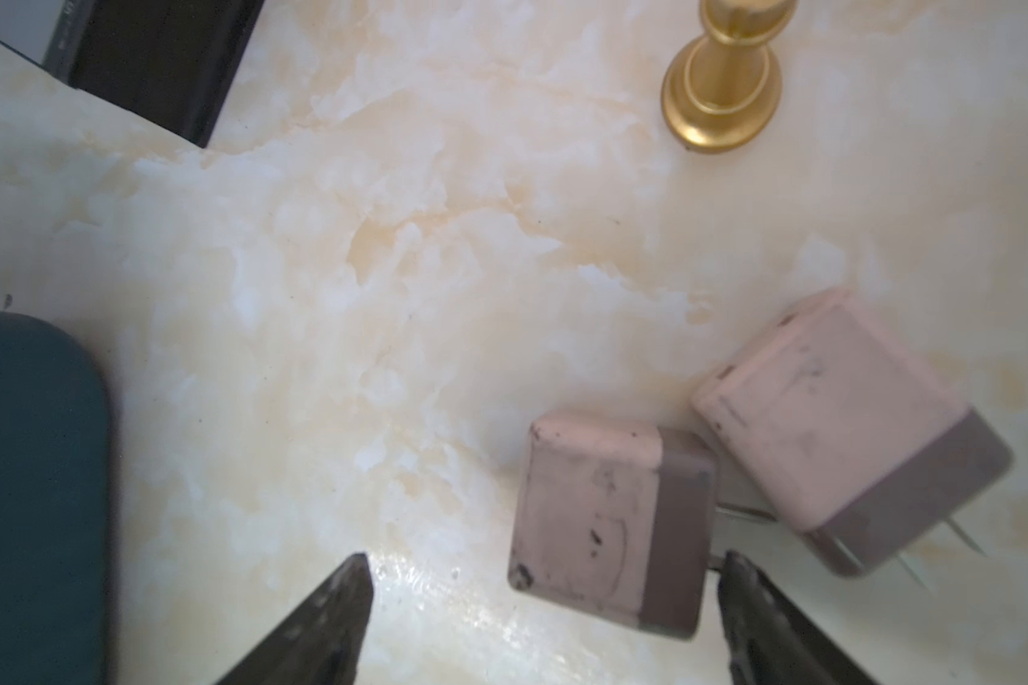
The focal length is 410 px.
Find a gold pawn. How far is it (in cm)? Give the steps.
Position in the image: (722, 82)
Edges: (671, 62), (781, 81)
Apparent size = √((781 − 671)² + (81 − 62)²) = 112 px
Real size ≈ 2.8 cm
Depth = focal length × real size / apparent size = 410 × 2.8 / 112 = 10.2 cm
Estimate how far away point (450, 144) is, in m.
0.134
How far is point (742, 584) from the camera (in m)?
0.088
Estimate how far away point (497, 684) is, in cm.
12.4
